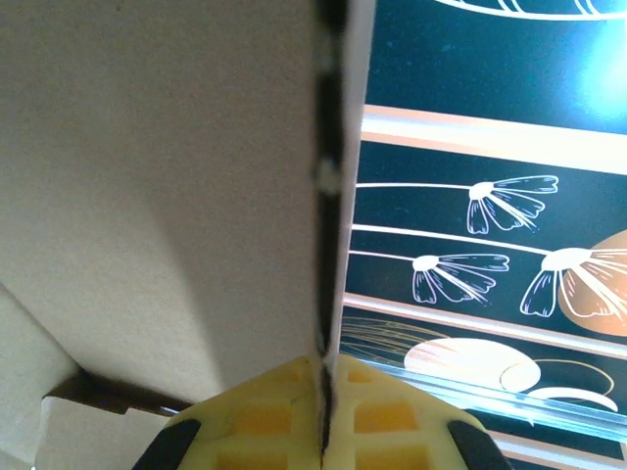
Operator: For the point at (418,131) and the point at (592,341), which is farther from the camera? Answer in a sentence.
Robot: As for the point at (418,131) and the point at (592,341), the farther away is the point at (592,341).
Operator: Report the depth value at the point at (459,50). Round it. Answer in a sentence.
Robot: Along the camera's viewing axis, the point at (459,50) is 33 cm out.
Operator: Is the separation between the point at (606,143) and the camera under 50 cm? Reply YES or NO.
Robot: YES
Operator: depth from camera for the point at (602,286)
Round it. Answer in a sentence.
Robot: From the viewpoint of this photo, the point at (602,286) is 51 cm away.
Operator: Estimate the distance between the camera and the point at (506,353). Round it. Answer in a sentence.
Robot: From the viewpoint of this photo, the point at (506,353) is 69 cm away.
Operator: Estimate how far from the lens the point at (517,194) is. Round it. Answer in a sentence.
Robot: The range from the camera to the point at (517,194) is 43 cm.
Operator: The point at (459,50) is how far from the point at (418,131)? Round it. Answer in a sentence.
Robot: The 3D distance between the point at (418,131) and the point at (459,50) comes to 9 cm.
